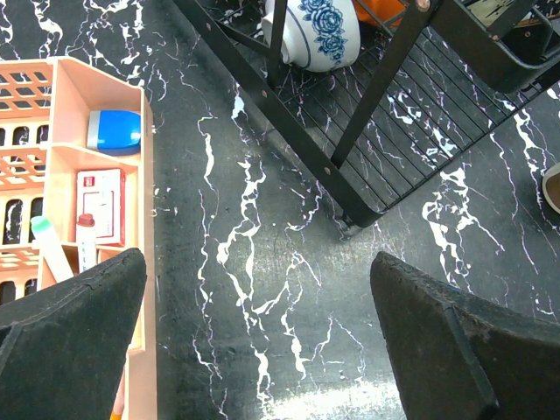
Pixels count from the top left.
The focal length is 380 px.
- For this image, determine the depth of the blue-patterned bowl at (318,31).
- 13.3 inches.
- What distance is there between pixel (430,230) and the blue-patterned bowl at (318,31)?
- 8.8 inches.
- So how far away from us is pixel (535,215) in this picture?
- 16.1 inches.
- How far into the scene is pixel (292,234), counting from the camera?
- 14.9 inches.
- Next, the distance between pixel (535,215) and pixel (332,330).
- 9.9 inches.
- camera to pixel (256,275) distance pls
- 14.3 inches.
